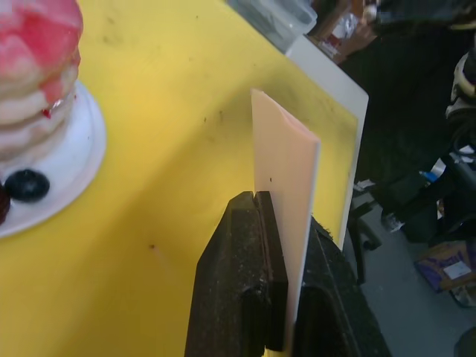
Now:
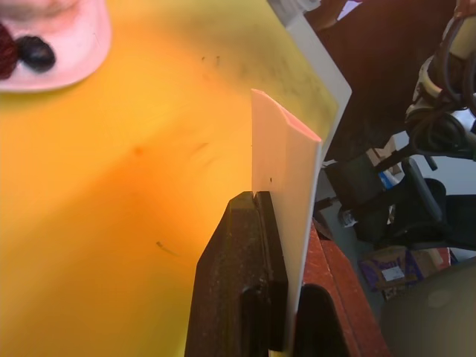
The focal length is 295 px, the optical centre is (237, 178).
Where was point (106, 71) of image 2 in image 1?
[107, 169]
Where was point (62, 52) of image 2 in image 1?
[56, 172]
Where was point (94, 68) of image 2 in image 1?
[91, 176]
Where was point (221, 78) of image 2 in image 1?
[227, 134]
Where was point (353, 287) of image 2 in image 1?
on the gripper
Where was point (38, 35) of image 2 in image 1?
[28, 166]
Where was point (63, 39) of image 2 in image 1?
[56, 157]
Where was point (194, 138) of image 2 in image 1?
[209, 214]
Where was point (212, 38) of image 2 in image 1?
[211, 93]
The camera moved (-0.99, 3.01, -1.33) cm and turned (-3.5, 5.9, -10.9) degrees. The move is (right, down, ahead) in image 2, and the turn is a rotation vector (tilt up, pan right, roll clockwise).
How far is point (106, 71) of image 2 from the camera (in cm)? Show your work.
Same point in image 1: (107, 169)
Lens distortion: small
With the camera's turn undone = (107, 169) rotated by (3.5, -5.9, 10.9) degrees = (74, 121)
Shift in y = 121 - 71 = 50 px
Pixels from centre = 121 - 178 = -57 px
Depth = (focal length × move down - pixels from centre × move ahead) / shift = (295 × 3.01 - (-57) × (-1.33)) / 50 = (887.95 - 75.81) / 50 = 812.14 / 50 = 16.2 cm
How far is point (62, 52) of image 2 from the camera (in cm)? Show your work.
Same point in image 1: (56, 172)
Lens distortion: small
With the camera's turn undone = (56, 172) rotated by (3.5, -5.9, 10.9) degrees = (17, 113)
Shift in y = 113 - 52 = 61 px
Pixels from centre = 113 - 178 = -65 px
Depth = (focal length × move down - pixels from centre × move ahead) / shift = (295 × 3.01 - (-65) × (-1.33)) / 61 = (887.95 - 86.45) / 61 = 801.5 / 61 = 13.1 cm
